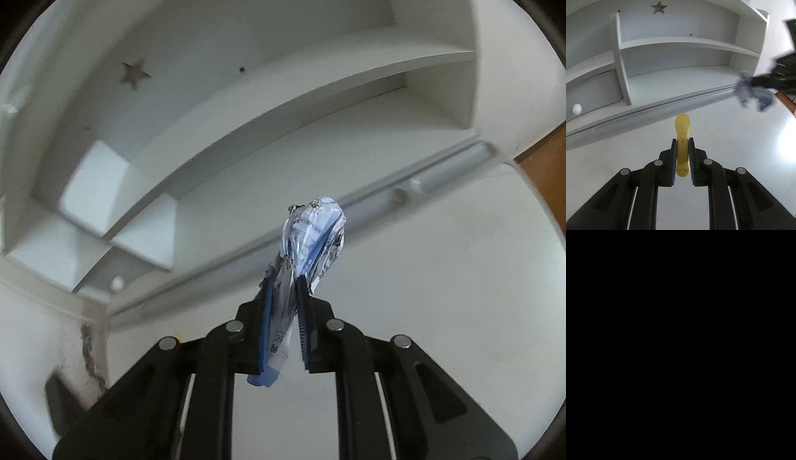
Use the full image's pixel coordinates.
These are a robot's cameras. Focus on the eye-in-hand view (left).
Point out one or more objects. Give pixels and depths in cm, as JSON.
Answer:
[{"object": "pencil groove", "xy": [406, 187], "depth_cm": 21.2}, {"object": "crumpled blue-and-silver wrapper", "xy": [311, 241], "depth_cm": 14.0}]

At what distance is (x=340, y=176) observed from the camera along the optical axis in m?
0.25

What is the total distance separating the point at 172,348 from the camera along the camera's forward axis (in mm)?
63

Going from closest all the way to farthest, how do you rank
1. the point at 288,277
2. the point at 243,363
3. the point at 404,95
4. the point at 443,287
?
1. the point at 243,363
2. the point at 288,277
3. the point at 443,287
4. the point at 404,95

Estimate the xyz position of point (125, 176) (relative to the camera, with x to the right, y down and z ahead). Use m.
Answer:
(-0.243, -0.088, 0.258)

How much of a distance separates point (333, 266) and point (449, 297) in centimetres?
12.2

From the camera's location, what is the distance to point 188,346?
0.228 feet

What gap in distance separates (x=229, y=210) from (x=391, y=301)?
0.793ft

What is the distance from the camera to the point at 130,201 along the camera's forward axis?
20.1cm

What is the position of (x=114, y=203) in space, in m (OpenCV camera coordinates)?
(-0.231, -0.040, 0.227)

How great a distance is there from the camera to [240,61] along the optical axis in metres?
0.20

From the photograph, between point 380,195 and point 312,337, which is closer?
point 312,337

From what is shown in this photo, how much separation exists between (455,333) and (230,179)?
1.190ft

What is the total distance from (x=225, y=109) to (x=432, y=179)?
9.61 inches

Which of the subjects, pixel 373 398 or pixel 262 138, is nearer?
pixel 373 398

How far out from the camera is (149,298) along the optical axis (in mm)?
304

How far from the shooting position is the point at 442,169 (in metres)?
0.20

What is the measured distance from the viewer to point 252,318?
0.283ft
